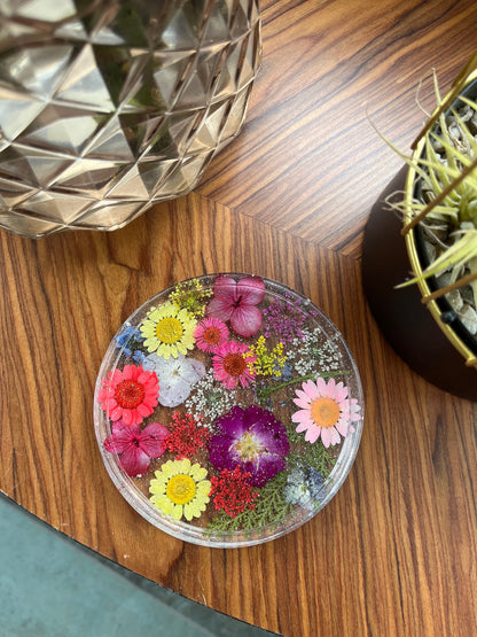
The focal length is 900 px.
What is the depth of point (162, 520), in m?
0.332
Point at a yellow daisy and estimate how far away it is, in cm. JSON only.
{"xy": [180, 489], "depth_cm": 33.6}
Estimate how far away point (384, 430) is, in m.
0.338
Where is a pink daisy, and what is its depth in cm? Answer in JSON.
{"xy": [325, 411], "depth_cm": 33.9}
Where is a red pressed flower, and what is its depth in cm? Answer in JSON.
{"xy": [137, 445], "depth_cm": 33.8}
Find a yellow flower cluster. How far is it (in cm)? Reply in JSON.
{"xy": [190, 296], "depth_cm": 34.4}
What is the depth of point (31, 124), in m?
0.252
